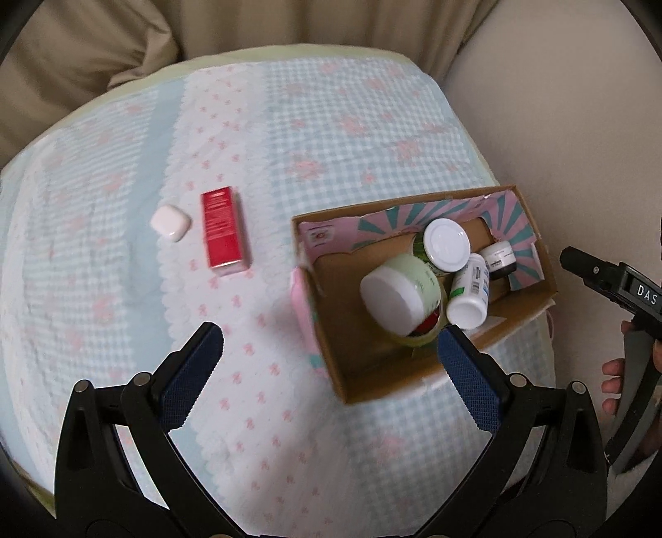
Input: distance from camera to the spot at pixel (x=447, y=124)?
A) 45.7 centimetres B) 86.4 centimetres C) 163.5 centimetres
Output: A
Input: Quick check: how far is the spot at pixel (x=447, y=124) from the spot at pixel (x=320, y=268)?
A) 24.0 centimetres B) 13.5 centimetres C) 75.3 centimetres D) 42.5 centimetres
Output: D
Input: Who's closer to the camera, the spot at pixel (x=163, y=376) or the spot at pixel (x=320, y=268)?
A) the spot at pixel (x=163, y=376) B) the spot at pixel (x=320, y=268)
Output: A
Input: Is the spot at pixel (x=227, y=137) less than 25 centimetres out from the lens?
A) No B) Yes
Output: A
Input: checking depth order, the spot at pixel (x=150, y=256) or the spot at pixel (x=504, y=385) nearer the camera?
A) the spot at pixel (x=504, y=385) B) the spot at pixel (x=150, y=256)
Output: A
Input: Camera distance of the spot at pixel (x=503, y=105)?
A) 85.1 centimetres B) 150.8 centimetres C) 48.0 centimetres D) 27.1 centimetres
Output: C
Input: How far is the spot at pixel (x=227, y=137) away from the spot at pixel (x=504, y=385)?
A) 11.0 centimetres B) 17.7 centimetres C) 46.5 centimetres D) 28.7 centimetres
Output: C
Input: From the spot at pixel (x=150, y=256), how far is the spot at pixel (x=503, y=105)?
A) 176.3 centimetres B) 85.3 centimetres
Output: B
